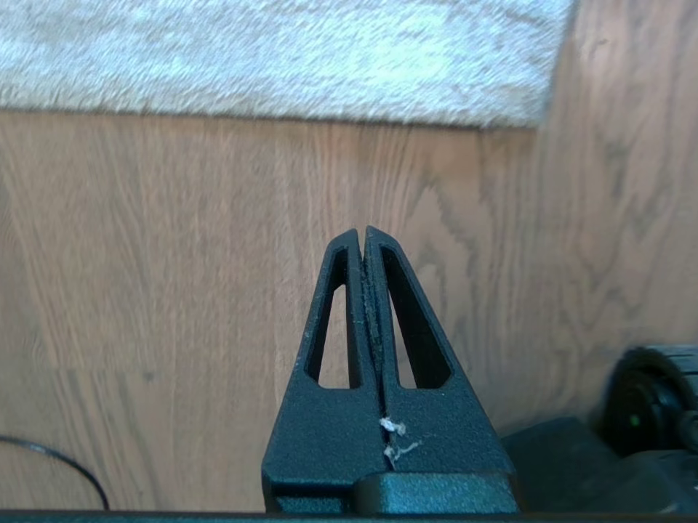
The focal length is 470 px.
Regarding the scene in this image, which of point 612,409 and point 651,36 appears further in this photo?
point 612,409

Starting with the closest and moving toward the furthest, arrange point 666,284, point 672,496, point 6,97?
1. point 672,496
2. point 6,97
3. point 666,284

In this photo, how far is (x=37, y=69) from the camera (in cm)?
38.1

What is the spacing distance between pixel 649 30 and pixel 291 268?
14.58 inches

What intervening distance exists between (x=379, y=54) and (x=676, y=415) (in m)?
0.407

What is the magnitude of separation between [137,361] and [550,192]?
18.15 inches

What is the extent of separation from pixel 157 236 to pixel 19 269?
0.502 feet

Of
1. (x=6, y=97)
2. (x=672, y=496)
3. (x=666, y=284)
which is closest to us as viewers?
(x=672, y=496)

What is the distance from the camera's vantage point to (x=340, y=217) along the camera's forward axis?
454 millimetres

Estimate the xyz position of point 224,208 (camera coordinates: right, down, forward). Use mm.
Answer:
(-120, -51, 444)

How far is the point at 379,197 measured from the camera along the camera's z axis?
17.65 inches

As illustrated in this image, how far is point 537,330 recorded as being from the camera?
20.22 inches

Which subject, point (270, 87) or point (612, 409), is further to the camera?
point (612, 409)

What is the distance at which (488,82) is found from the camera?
1.294 feet

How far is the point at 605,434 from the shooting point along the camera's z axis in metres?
0.531

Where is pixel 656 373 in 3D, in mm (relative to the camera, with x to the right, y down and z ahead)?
(294, 108, 465)

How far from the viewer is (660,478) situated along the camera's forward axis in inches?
13.24

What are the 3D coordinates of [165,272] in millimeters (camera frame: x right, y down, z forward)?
(-187, 12, 467)

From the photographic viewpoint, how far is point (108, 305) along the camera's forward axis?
1.572 feet

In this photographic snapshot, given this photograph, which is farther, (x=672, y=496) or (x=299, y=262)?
(x=299, y=262)

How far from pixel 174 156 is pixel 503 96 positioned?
0.291 m

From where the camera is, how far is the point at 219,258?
0.464 meters

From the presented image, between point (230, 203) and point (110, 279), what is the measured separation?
0.153 meters
